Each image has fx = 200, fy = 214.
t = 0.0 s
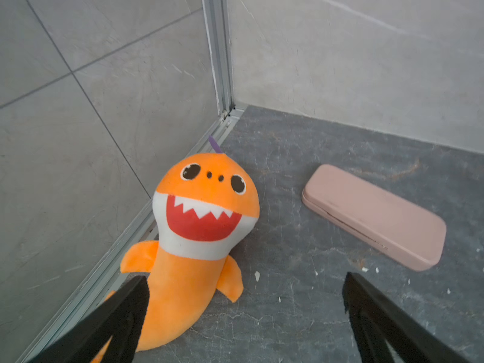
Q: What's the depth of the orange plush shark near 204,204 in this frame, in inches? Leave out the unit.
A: 7.9
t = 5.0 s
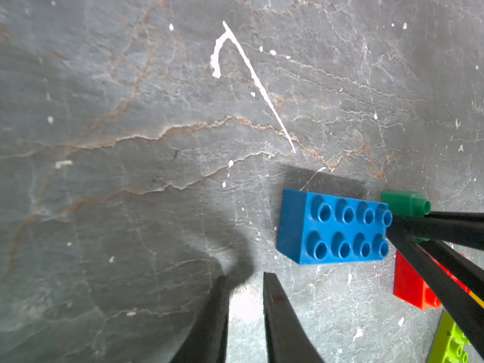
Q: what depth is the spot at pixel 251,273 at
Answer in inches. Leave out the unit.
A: 4.1
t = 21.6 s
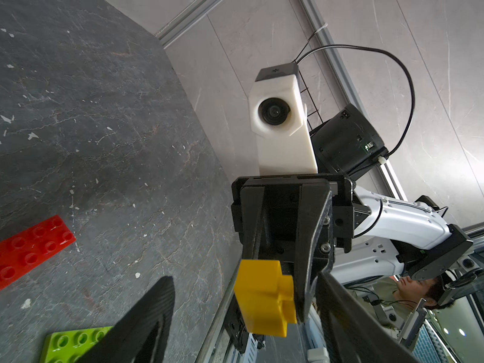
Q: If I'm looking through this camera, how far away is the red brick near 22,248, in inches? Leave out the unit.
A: 7.1
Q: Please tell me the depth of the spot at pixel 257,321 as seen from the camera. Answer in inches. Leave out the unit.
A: 3.9
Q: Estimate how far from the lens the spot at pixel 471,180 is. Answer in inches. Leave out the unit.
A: 22.8
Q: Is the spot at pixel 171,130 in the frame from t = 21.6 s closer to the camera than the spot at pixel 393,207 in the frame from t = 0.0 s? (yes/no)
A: no
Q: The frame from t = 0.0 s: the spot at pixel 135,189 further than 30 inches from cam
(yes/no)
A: no
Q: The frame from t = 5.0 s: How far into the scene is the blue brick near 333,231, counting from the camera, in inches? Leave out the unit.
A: 4.0
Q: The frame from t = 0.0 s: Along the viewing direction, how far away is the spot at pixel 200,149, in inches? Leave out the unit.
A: 18.2
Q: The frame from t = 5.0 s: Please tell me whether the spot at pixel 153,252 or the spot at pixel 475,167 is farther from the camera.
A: spot at pixel 475,167
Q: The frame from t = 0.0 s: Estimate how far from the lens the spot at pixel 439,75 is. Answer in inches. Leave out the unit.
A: 12.2
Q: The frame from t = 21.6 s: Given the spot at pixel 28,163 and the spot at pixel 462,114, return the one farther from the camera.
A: spot at pixel 462,114
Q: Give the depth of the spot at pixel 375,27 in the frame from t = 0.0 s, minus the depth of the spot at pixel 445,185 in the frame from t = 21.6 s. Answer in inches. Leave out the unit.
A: -11.4
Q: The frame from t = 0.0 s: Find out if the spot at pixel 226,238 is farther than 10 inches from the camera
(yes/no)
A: no
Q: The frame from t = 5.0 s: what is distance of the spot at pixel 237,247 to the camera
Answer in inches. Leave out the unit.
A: 4.0
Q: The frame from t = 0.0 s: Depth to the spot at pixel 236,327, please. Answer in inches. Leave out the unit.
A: 8.6
